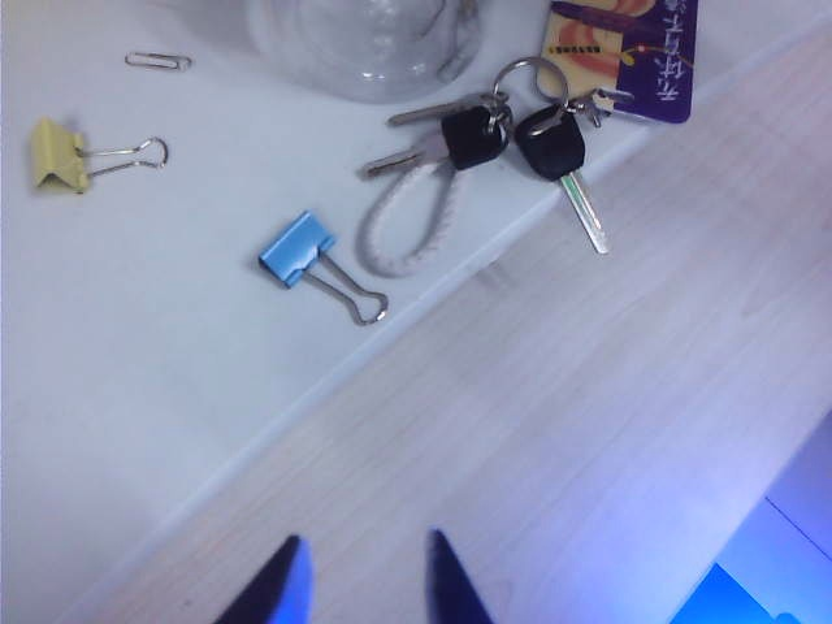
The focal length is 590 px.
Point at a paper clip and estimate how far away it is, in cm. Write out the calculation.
Position in the image: (160, 61)
Opposite edges: (125, 58), (191, 64)
Span in the image = √((191 - 125)² + (64 - 58)²) = 66 px
Physical span ≈ 2.7 cm
Distance from the camera = focal length × physical span / span in the image = 590 × 2.7 / 66 = 24.1 cm
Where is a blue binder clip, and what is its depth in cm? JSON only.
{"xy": [295, 248], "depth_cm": 21.4}
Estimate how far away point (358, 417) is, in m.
0.26
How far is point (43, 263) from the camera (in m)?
0.21
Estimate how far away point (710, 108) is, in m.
0.34
